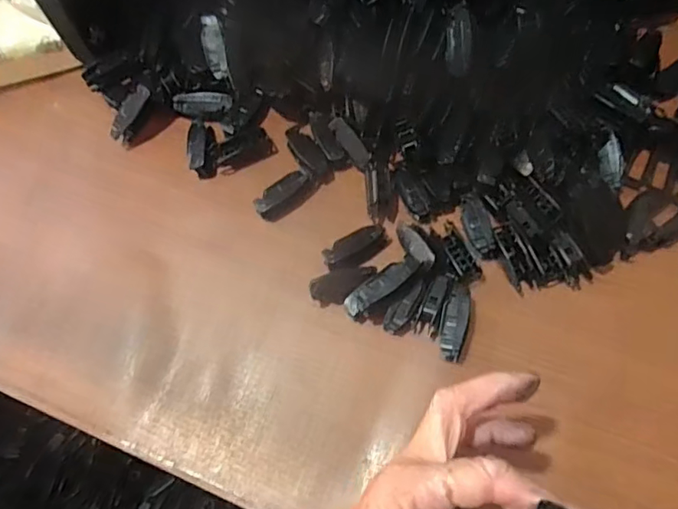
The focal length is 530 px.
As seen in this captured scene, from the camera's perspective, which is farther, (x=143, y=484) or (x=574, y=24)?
(x=143, y=484)

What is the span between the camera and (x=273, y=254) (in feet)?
1.30

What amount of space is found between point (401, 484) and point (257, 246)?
0.22 meters

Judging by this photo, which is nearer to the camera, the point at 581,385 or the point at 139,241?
the point at 581,385

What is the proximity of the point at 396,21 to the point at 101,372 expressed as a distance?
0.33 m

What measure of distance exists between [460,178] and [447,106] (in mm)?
53

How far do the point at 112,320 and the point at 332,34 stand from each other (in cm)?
26.4

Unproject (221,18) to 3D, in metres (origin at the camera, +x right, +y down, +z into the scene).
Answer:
(-0.094, -0.188, 0.424)

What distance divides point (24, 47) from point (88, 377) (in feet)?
0.93

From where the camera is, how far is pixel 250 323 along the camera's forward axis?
0.37 meters

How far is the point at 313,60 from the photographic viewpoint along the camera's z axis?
1.338 ft

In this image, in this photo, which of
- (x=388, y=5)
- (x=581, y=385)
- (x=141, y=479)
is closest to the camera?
(x=581, y=385)

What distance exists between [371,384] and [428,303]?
0.07 metres

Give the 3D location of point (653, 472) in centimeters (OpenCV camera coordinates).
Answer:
(20.0, 13.9, 33.3)

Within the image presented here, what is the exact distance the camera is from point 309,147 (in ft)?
1.35

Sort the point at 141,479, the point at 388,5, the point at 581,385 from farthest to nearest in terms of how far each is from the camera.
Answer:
the point at 141,479 > the point at 388,5 > the point at 581,385

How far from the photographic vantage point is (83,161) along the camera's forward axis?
446 mm

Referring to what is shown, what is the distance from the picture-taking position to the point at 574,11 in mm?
416

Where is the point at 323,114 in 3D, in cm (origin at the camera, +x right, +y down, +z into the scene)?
(-1.2, -11.2, 42.2)

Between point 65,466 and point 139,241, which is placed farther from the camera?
point 65,466

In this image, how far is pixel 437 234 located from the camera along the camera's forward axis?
0.38 m

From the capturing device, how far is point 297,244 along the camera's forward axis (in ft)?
1.31

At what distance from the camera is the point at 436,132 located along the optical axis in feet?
1.25
